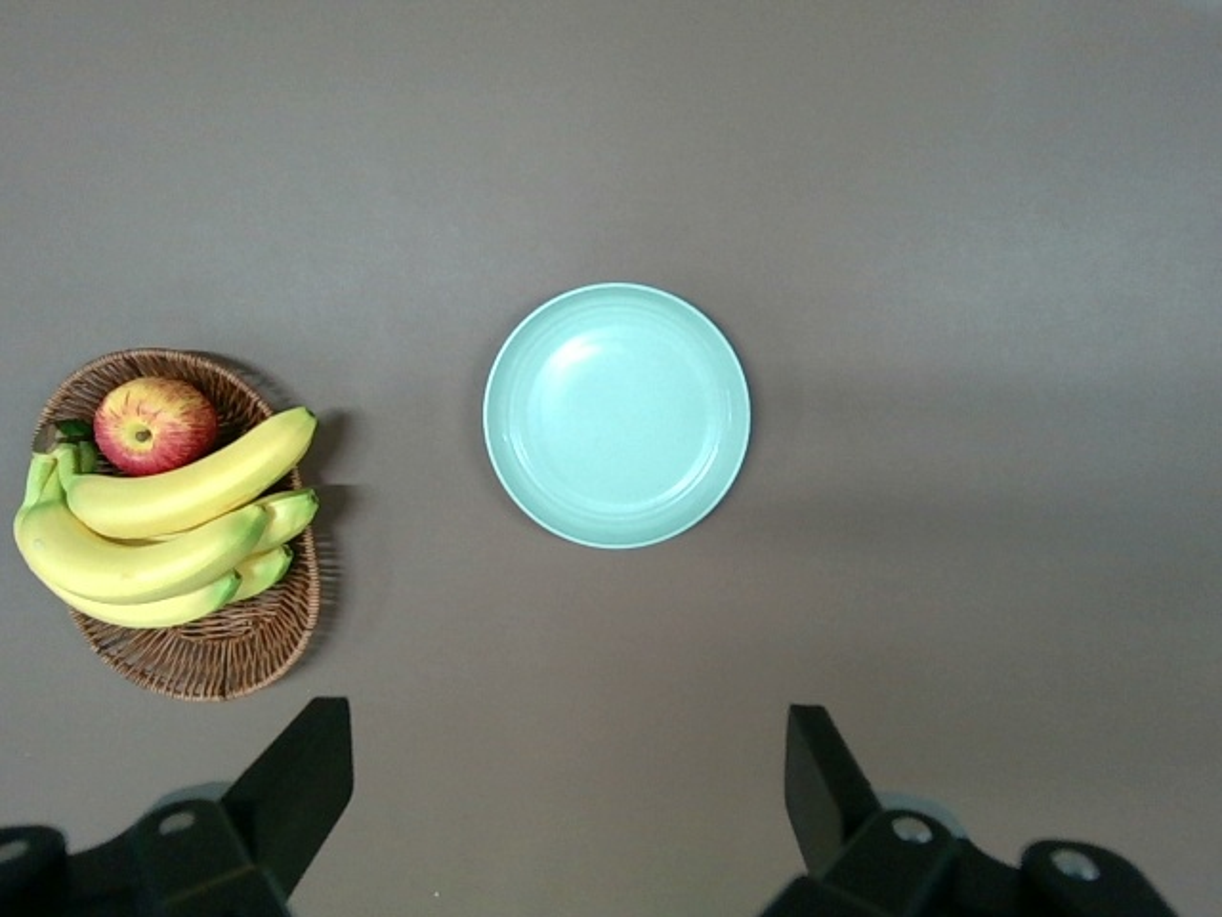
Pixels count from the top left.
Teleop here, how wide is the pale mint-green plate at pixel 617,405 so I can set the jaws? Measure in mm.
198 mm
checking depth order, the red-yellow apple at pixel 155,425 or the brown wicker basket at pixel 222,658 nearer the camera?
the red-yellow apple
